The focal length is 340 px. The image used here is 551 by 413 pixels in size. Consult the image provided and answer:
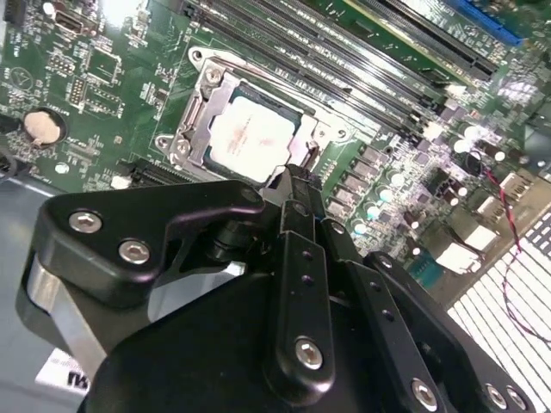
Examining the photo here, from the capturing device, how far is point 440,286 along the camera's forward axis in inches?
9.37

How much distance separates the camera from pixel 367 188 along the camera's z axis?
22.4 cm

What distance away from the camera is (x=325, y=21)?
0.576 ft

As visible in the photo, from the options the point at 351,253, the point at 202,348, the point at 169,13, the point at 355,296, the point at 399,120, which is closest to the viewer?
the point at 202,348

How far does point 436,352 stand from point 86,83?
0.213m

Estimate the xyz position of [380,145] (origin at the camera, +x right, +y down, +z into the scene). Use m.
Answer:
(0.066, -0.037, 0.211)

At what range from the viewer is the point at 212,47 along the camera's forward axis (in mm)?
185

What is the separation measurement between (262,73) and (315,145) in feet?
0.171

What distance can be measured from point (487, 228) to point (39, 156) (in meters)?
0.283

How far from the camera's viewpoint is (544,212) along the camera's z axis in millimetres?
192

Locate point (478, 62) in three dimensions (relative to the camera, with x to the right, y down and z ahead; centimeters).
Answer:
(10.9, -7.6, 17.9)

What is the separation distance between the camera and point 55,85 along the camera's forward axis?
194mm

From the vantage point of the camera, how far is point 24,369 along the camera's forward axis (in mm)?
136

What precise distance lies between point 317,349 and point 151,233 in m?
0.043

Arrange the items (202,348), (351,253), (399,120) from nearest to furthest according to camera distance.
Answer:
(202,348), (351,253), (399,120)

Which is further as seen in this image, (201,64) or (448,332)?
(201,64)

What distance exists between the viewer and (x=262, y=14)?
17.5 centimetres

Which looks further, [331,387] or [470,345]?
[470,345]

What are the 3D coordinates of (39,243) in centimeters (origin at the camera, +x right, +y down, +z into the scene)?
(-4.6, 0.8, 6.7)

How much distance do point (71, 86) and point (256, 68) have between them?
0.107 meters

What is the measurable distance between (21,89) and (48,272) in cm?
18.2

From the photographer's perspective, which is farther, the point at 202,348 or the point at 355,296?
the point at 355,296

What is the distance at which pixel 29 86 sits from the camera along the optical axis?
19.4 centimetres
